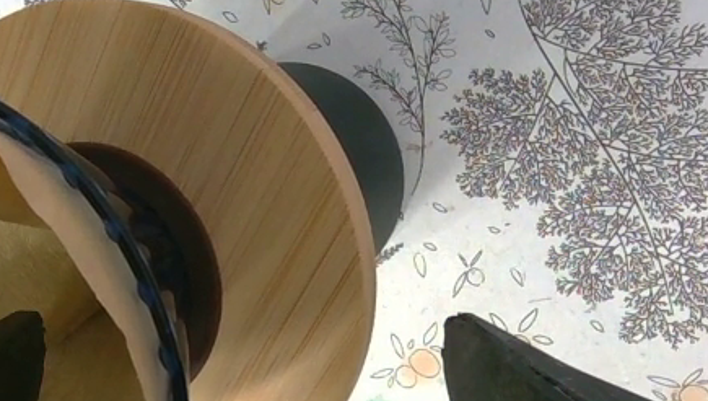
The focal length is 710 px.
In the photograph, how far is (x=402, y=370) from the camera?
0.951ft

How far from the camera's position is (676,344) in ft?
0.87

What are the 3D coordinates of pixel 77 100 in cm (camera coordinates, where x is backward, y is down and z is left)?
(-14.0, -2.1, 5.7)

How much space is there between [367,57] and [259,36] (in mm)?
44

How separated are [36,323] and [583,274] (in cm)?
19.8

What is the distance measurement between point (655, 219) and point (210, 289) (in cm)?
17.7

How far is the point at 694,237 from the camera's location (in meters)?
0.26

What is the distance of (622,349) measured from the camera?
269 mm

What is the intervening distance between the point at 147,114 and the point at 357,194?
45 millimetres

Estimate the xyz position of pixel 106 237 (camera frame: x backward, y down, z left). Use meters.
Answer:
(-0.083, 0.004, 0.030)

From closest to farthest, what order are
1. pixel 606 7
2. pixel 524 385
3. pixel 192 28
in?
pixel 524 385
pixel 192 28
pixel 606 7

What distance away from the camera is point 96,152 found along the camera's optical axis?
0.14 meters

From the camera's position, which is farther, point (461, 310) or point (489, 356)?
point (461, 310)

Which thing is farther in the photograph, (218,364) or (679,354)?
(679,354)

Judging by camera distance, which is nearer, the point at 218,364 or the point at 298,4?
the point at 218,364

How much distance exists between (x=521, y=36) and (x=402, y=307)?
109 mm

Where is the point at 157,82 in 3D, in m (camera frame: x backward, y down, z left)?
(-0.136, -0.023, 0.039)

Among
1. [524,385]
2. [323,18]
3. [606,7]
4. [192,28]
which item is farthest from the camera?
[323,18]

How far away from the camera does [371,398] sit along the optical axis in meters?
0.29

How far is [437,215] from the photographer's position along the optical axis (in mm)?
275

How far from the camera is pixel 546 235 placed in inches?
10.55

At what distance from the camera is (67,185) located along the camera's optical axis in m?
0.08

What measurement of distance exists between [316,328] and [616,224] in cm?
15.9
